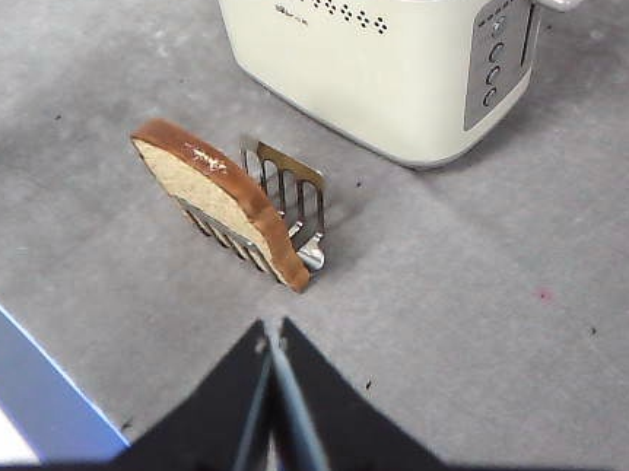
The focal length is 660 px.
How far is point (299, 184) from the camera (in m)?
0.474
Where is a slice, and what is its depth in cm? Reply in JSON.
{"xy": [194, 174], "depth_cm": 37.7}
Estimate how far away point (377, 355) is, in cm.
43.8
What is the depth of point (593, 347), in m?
0.416
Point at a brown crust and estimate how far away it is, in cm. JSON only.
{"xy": [159, 131], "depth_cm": 38.3}
